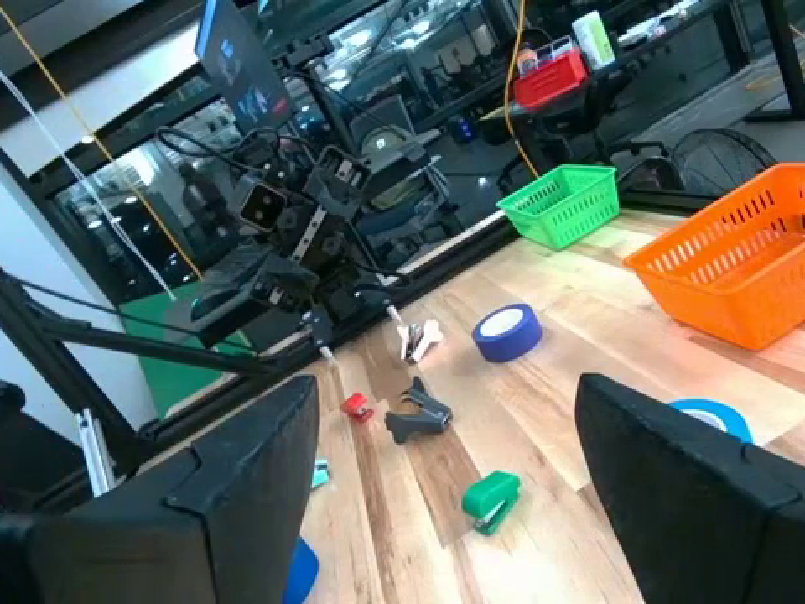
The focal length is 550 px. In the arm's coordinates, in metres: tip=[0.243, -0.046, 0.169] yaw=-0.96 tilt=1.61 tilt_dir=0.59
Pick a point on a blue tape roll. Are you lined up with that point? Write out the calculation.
Blue tape roll: pixel (507, 334)
Spot straight below the gripper: below the image
Error right in the image ≈ 0.008 m
Error up in the image ≈ 0.360 m
Image right, in the arm's axes = (cos(yaw), sin(yaw)) = (cos(-0.96), sin(-0.96)) = (0.574, -0.819)
Image up, in the arm's axes = (-sin(yaw), cos(yaw)) = (0.819, 0.574)
Move = error right × image right + error up × image up = 0.008 × (0.574, -0.819) + 0.360 × (0.819, 0.574) = (0.299, 0.200) m
Goal = tip + move = (0.243, -0.046) + (0.299, 0.200) = (0.542, 0.154) m
Distance to move = √(0.299² + 0.200²) = 0.360 m
Lined up (within 0.02 m)? 0.360 ≥ 0.02, so no
